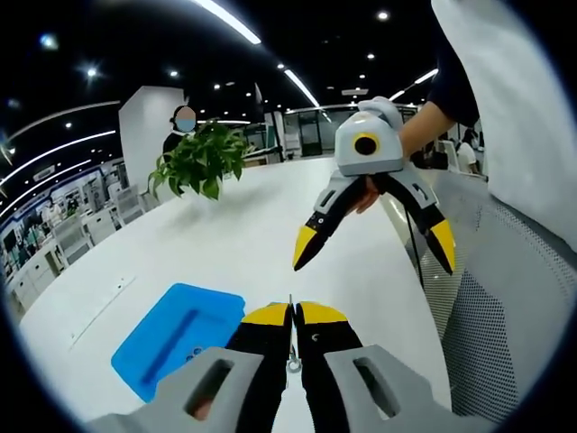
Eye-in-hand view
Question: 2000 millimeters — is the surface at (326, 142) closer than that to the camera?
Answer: No.

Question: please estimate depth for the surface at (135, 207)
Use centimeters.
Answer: 203.4 centimeters.

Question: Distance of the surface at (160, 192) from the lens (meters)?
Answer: 2.388 meters.

